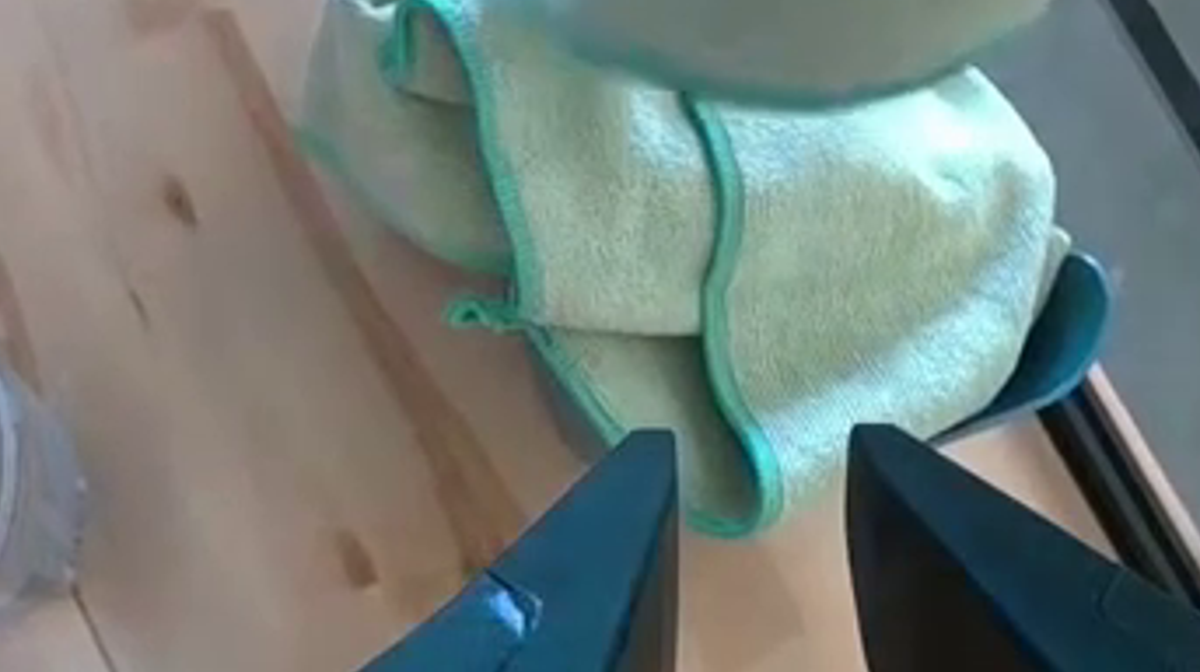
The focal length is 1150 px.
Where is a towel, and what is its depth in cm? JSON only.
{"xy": [774, 267], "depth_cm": 32.1}
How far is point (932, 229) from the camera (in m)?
0.353
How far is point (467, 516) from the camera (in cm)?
41.5
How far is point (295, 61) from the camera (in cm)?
44.4
